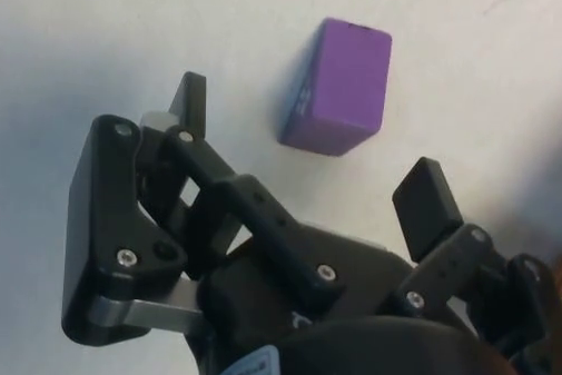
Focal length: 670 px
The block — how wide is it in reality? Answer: 3.4 centimetres
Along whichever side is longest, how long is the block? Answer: 5.7 centimetres
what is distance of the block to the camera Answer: 26.7 centimetres
